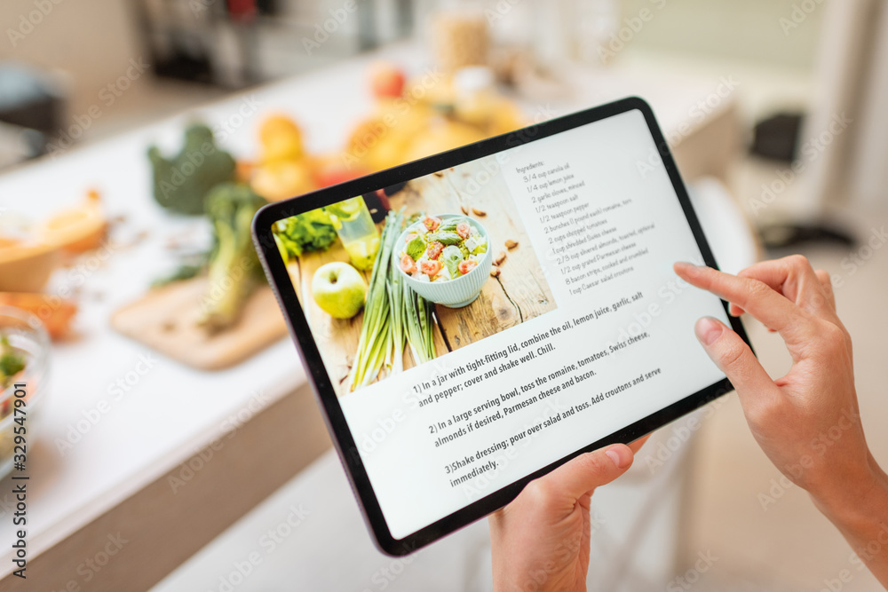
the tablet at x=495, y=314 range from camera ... 47 cm
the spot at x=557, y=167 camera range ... 49 cm
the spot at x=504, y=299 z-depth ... 47 cm
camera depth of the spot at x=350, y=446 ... 44 cm
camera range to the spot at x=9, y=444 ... 50 cm
